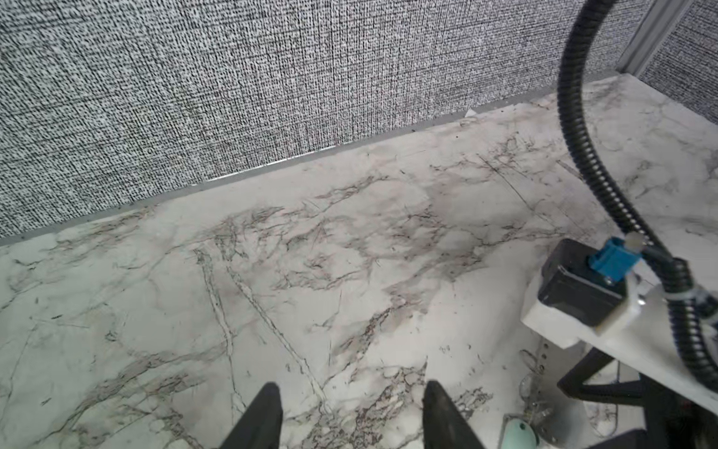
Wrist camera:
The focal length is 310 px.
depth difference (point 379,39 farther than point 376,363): 12 centimetres
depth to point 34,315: 29 centimetres
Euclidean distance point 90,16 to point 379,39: 30 centimetres
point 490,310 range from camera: 31 centimetres
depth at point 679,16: 55 centimetres
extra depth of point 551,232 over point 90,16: 10 centimetres
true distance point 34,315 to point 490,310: 44 centimetres
